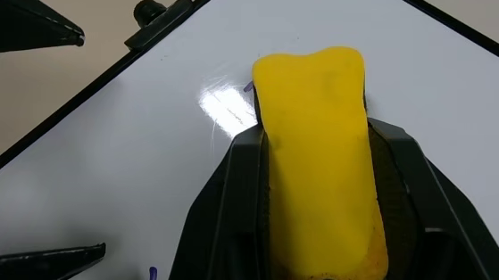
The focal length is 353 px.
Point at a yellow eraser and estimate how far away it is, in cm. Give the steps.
Pixel: (319, 165)
Opposite edges: (310, 54), (331, 279)
Size in pixels = √((331 - 310)² + (279 - 54)²) = 226 px
Actual size ≈ 6.2 cm
Depth = focal length · actual size / size in pixels = 353 · 6.2 / 226 = 9.7 cm
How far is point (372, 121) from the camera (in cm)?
10.0
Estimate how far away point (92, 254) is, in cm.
9.3
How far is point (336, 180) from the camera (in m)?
0.09
